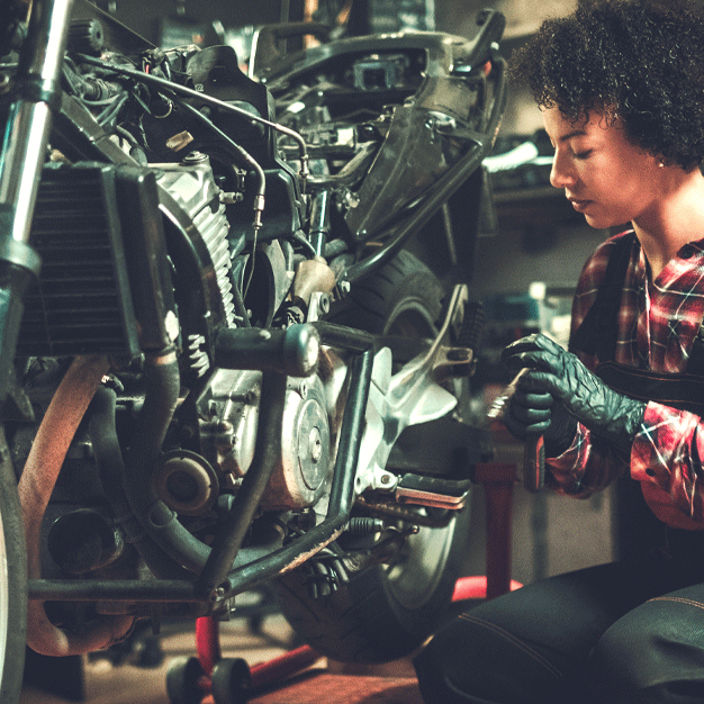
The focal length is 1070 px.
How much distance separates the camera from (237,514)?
138 centimetres

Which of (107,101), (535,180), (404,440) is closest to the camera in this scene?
(107,101)

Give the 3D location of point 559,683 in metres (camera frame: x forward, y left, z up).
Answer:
(1.65, -0.32, -0.51)

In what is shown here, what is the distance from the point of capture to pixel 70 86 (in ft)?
4.28

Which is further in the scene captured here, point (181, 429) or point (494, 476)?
point (494, 476)

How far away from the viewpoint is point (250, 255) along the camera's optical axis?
158 cm

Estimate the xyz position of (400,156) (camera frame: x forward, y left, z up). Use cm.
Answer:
(194, -9, 35)

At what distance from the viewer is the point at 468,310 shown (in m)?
2.15

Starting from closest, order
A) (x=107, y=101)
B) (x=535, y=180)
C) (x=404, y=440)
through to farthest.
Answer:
(x=107, y=101) < (x=404, y=440) < (x=535, y=180)

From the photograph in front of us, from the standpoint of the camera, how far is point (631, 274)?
1780mm

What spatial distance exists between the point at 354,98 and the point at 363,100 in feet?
0.07

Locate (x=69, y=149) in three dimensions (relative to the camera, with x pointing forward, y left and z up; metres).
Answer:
(1.29, 0.34, 0.24)

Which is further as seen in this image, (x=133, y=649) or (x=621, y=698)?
(x=133, y=649)

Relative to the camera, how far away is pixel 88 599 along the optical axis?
1.37 meters

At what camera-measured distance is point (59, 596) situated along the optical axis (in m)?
1.36

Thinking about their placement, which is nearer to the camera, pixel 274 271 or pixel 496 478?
pixel 274 271

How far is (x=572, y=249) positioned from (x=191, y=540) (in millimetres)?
1925

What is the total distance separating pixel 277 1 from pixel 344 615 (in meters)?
2.71

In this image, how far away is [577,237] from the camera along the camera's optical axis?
3.05m

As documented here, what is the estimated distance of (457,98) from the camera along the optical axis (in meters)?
2.16

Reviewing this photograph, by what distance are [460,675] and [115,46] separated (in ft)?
3.59

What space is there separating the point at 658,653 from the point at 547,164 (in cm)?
163

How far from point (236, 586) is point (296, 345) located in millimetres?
327
